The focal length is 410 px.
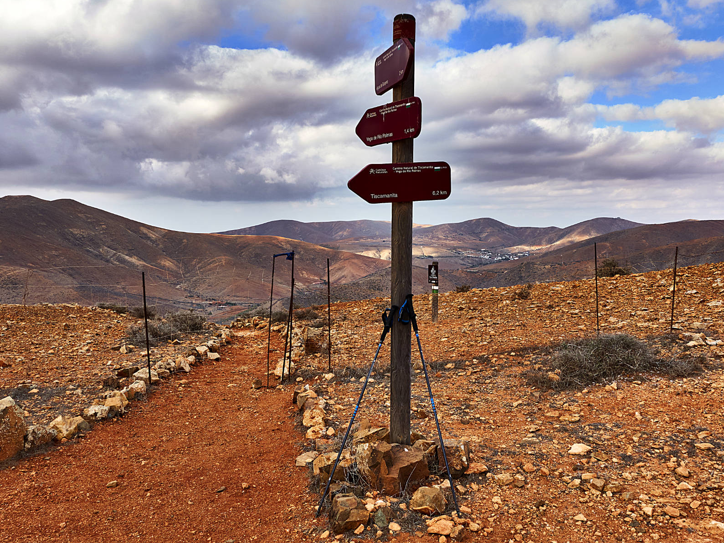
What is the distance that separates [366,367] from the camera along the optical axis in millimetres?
8141

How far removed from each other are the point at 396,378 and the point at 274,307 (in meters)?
15.7

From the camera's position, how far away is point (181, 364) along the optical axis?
914 cm

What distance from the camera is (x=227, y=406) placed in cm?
718

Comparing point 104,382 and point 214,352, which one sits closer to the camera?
point 104,382

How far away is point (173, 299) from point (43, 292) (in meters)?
9.47

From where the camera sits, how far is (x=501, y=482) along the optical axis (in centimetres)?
375

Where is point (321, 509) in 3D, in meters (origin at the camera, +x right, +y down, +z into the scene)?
(-0.36, 2.16, 3.69)

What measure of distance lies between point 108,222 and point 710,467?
8649 centimetres

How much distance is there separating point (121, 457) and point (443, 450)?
408 centimetres

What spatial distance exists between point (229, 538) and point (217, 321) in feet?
60.6

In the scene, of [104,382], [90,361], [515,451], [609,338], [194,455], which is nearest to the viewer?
[515,451]

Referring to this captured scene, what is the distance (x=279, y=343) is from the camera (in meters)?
12.6

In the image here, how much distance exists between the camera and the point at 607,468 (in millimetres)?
3834

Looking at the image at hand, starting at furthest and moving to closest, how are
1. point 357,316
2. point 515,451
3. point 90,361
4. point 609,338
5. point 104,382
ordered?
1. point 357,316
2. point 90,361
3. point 104,382
4. point 609,338
5. point 515,451

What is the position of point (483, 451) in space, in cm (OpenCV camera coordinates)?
(133, 197, 438)

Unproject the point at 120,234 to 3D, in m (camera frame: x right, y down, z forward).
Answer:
(-41.55, -6.34, 71.73)

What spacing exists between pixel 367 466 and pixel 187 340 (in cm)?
983

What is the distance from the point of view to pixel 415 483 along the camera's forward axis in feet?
12.4

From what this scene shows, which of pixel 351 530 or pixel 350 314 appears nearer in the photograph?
pixel 351 530

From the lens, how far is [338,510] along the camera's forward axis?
3388 millimetres

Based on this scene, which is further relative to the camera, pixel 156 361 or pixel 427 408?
pixel 156 361

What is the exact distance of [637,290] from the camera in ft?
34.9
